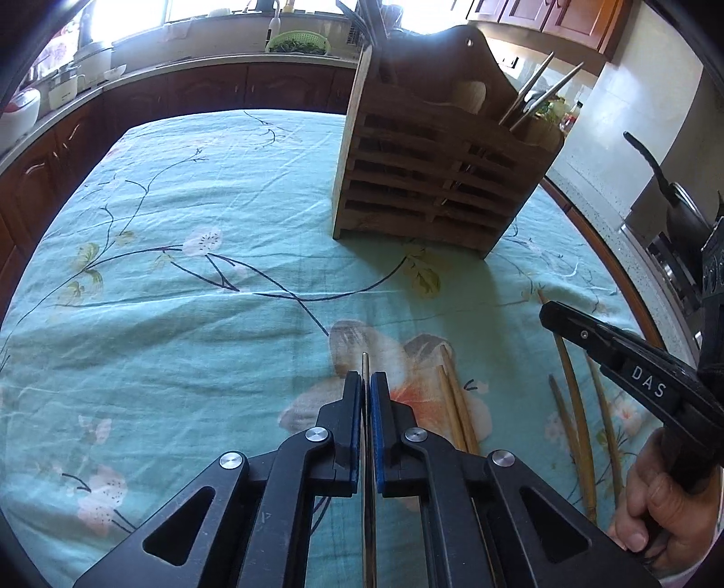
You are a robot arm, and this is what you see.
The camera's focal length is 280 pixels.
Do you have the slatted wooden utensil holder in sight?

Yes

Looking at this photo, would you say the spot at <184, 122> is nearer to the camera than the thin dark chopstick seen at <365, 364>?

No

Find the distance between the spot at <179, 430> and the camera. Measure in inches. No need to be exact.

4 inches

